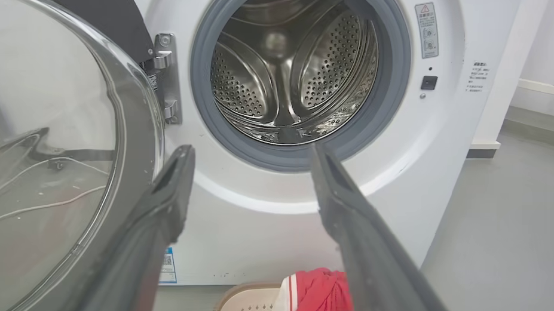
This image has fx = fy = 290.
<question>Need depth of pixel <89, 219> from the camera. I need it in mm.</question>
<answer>about 321 mm</answer>
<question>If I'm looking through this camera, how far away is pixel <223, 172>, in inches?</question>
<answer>about 20.7 in</answer>
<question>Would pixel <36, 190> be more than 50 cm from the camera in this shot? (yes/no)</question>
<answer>no</answer>
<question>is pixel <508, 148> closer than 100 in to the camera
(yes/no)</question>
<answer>yes</answer>
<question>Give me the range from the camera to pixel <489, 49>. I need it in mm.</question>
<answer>about 437 mm</answer>
